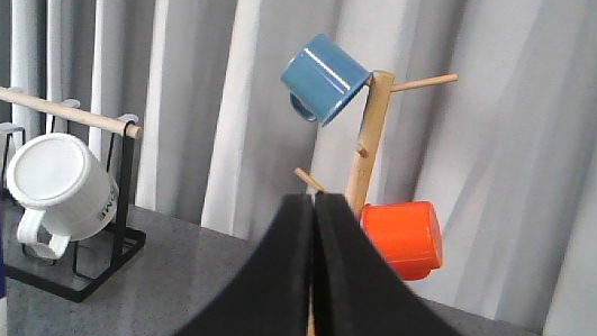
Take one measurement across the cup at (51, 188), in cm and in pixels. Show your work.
Actual size ≈ 11.6 cm
Edge pixels: (23, 146), (84, 238)
Size in pixels = √((84 − 23)² + (238 − 146)²) = 110 px
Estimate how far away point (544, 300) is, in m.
0.677
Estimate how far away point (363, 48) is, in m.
0.650
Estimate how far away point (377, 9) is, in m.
0.631
